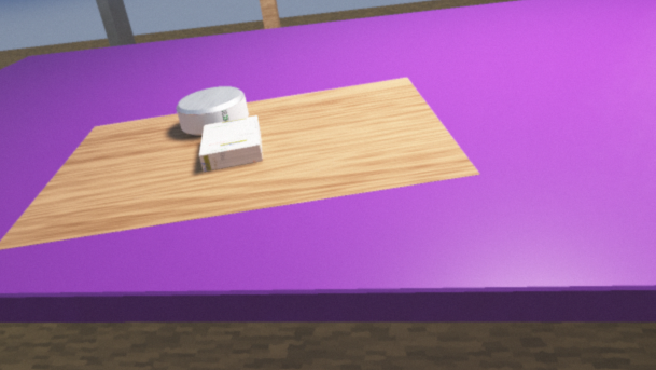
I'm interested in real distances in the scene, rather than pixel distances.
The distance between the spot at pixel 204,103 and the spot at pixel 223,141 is 0.097 metres.
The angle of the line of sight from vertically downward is 60 degrees.
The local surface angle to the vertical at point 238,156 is 0 degrees.
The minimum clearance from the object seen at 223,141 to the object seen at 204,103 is 0.009 metres.
